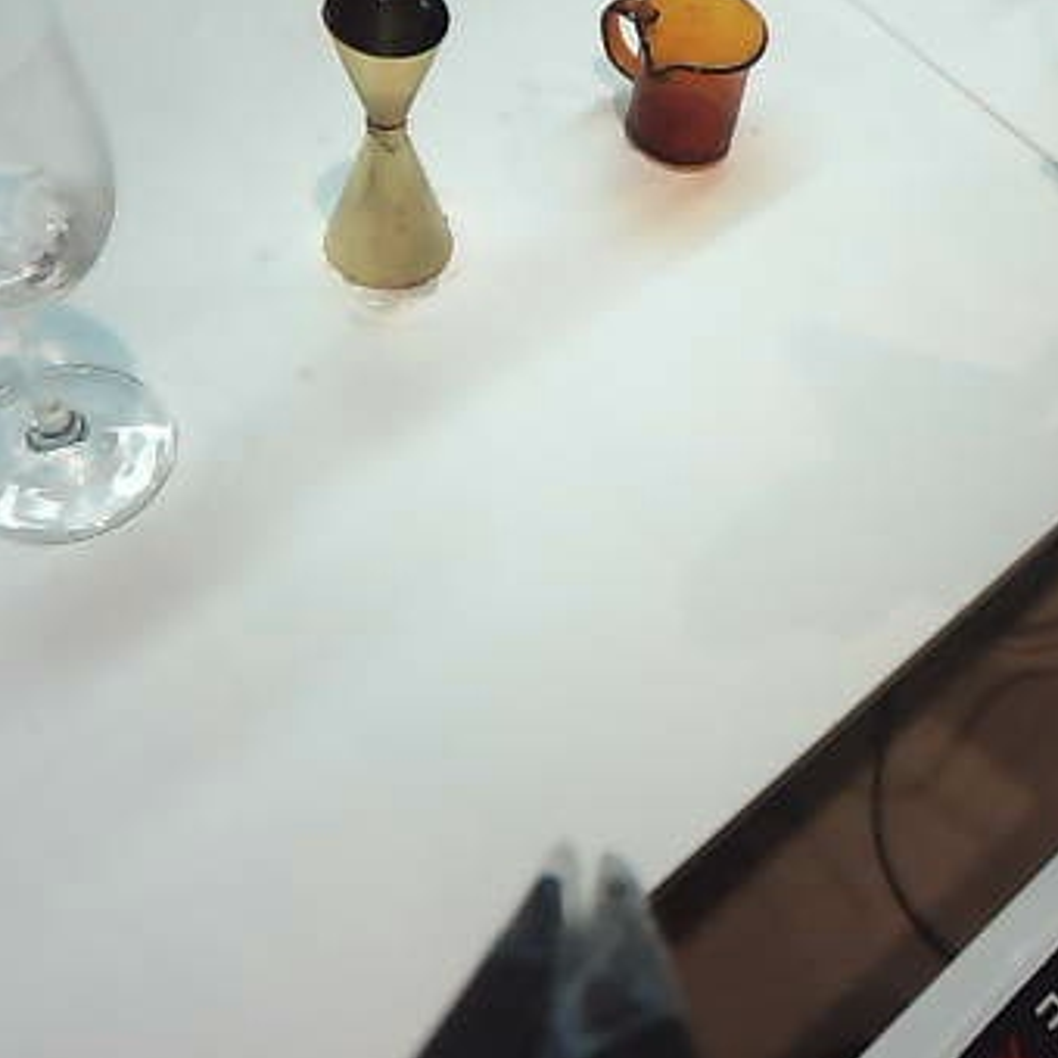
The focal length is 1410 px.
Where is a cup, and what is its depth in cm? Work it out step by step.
Position in the image: (701, 35)
Opposite edges: (634, 89), (760, 54)
Size in the image = √((760 − 634)² + (89 − 54)²) = 131 px
Physical size ≈ 5.7 cm
Distance = focal length × physical size ÷ size in the image = 1410 × 5.7 ÷ 131 = 61.4 cm
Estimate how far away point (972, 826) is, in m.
1.239
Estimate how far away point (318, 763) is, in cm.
46.7
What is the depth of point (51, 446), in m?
0.505
